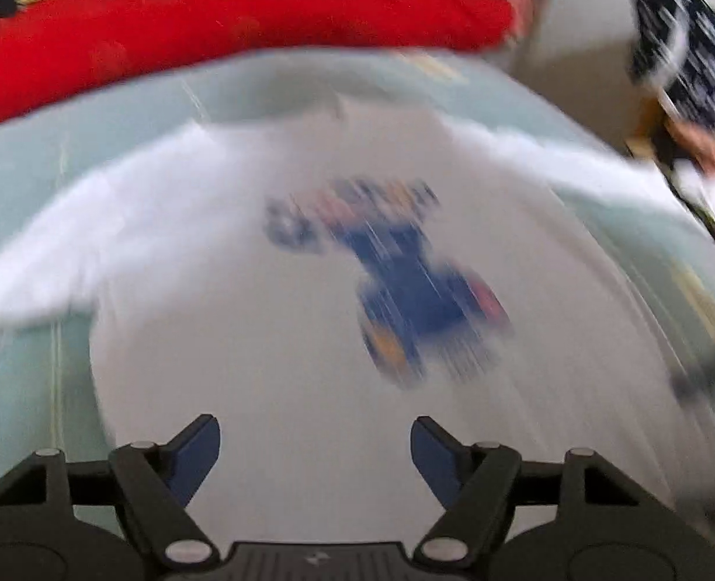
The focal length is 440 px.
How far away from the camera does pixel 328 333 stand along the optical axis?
26.5 cm

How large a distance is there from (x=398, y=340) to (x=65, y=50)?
1.896 feet

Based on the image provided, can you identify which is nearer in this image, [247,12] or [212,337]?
[212,337]

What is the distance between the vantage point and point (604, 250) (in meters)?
0.398

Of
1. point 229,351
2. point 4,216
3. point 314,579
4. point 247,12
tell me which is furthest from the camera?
point 247,12

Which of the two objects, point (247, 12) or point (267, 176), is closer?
point (267, 176)

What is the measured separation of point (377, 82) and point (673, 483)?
615mm

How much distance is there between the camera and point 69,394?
20.9 centimetres

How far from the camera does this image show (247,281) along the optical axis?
28.3 cm

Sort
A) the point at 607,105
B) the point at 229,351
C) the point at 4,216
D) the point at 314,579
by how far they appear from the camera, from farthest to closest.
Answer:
the point at 607,105, the point at 4,216, the point at 229,351, the point at 314,579

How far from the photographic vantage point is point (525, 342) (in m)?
0.287

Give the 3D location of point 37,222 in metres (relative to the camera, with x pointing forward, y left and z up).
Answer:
(0.292, 0.264, 0.062)

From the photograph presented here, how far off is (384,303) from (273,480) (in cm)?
13.7

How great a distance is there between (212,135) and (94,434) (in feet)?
1.062

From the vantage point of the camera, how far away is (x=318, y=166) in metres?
0.392

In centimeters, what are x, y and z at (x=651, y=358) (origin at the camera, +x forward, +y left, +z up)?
(30.4, -24.8, -5.2)

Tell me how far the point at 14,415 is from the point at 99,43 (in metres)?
0.521

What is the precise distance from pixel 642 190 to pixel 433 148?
341 millimetres

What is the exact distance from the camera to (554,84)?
67.89 inches

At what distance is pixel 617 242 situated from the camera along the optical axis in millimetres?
419

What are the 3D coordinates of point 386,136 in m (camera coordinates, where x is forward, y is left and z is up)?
(0.455, -0.033, 0.167)

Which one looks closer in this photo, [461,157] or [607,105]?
[461,157]

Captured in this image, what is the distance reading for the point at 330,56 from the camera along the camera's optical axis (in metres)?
0.665
